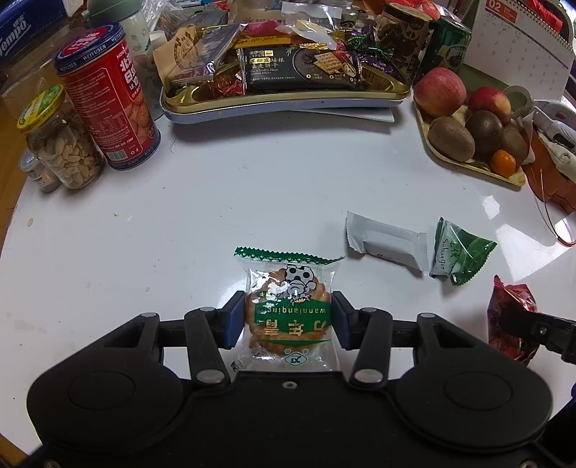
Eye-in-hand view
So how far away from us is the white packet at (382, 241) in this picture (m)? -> about 0.216 metres
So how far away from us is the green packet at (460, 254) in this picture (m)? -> about 0.204 metres
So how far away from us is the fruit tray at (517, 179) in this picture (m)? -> about 0.289 metres
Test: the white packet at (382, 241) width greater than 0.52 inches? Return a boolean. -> true
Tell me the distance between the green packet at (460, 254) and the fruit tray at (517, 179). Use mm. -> about 229 millimetres
